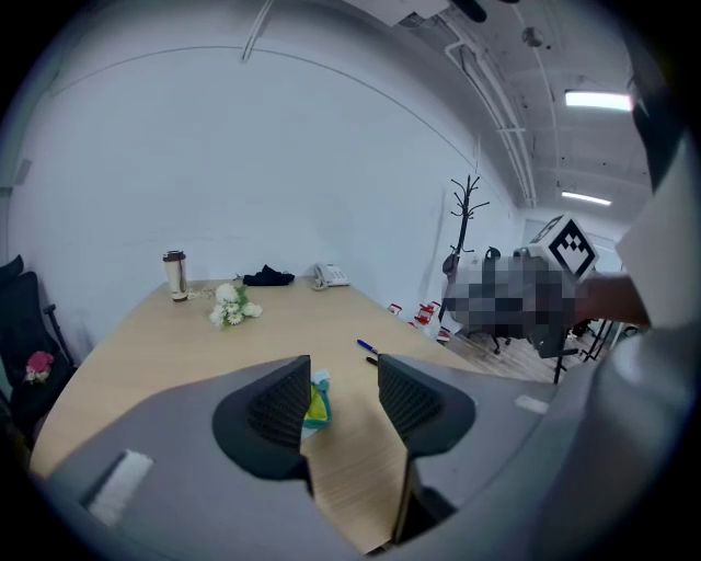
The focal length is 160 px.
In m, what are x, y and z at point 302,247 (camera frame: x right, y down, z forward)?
(-0.263, -0.181, 0.923)

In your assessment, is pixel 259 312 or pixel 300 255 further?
pixel 300 255

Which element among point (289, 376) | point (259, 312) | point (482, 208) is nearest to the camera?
point (289, 376)

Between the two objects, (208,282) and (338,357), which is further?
(208,282)

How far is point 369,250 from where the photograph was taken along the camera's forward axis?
45.83 inches

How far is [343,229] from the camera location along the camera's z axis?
101.8cm

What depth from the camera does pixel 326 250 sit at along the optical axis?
1002 mm

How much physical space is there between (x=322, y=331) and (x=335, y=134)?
3.543 feet

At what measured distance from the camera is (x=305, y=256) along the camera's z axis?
0.946 meters

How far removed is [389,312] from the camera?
0.651 meters

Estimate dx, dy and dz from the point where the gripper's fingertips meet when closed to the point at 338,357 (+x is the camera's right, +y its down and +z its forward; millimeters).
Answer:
(-31, 141, 270)

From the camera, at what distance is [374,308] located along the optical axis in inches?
26.66

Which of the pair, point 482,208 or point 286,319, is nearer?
point 286,319

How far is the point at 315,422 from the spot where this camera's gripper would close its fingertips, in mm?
174

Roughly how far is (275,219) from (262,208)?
0.089 m

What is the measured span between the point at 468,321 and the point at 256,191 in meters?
0.954

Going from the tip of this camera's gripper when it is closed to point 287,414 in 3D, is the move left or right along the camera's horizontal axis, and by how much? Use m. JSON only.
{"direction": "left", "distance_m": 0.043}

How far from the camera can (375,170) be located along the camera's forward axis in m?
1.007

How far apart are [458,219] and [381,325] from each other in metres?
1.881

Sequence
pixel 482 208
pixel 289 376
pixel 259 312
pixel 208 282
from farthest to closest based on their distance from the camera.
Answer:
pixel 482 208 → pixel 208 282 → pixel 259 312 → pixel 289 376

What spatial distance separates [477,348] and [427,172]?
198.1cm

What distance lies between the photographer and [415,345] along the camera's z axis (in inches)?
17.80

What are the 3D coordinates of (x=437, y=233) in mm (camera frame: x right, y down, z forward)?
(906, -454, 1534)

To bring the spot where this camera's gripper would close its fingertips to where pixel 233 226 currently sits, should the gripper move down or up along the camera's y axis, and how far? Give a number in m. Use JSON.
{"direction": "up", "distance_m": 0.315}

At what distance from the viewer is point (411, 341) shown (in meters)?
0.473

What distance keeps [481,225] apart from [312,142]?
2701 millimetres

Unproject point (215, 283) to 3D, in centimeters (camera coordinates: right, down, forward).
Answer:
(-65.8, 2.4, 68.6)
